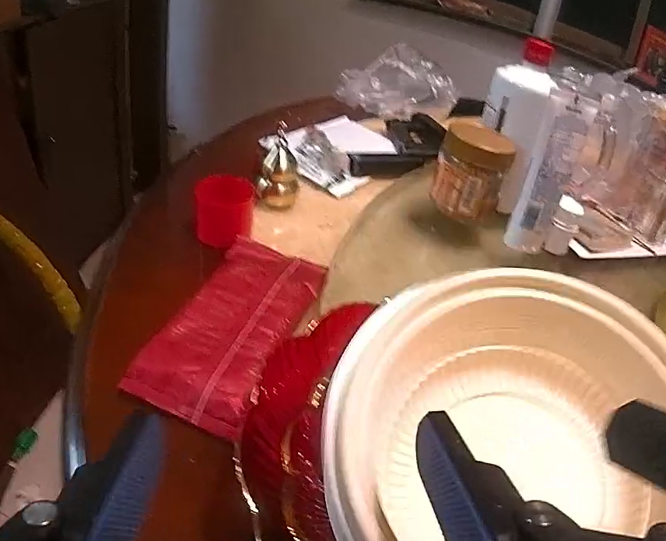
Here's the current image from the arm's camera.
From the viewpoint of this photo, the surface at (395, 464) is 0.151 metres away.
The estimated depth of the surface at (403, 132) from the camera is 0.626 metres.
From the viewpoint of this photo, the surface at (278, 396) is 0.191 metres away.
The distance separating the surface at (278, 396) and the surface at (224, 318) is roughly 0.132 metres.
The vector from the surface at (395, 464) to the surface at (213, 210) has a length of 0.280 metres.
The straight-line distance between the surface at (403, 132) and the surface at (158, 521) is 0.554 metres.
